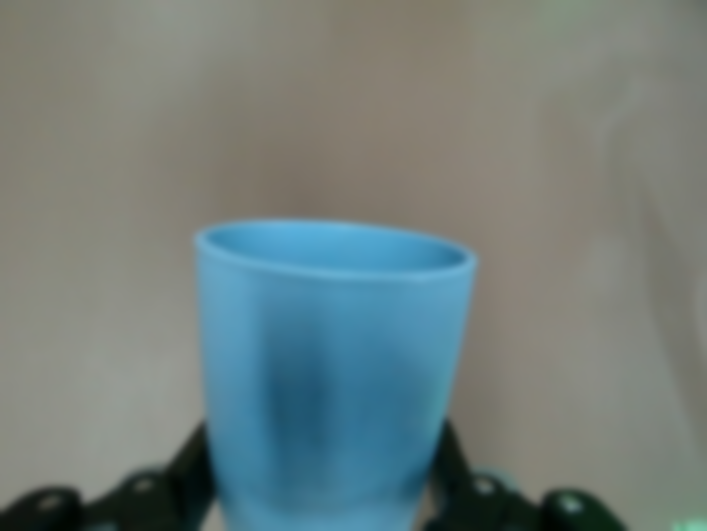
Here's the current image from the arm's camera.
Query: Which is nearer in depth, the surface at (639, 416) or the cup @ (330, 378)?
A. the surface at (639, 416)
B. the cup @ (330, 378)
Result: B
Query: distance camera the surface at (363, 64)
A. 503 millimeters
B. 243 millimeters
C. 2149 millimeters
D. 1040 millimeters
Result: A
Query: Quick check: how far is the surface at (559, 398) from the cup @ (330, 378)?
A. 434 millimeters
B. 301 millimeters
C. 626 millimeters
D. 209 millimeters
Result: A
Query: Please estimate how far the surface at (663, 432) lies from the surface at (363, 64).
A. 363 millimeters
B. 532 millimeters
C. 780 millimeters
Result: B
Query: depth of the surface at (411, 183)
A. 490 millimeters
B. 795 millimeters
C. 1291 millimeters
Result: A
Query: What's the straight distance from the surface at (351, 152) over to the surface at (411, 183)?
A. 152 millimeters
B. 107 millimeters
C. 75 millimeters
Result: C
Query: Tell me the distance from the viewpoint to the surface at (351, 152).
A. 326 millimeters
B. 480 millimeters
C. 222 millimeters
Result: B
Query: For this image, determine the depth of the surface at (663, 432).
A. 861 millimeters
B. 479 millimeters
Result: B
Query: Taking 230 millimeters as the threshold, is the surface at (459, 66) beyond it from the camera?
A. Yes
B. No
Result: A
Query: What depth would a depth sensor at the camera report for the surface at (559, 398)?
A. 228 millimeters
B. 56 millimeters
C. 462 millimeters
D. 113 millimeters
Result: C
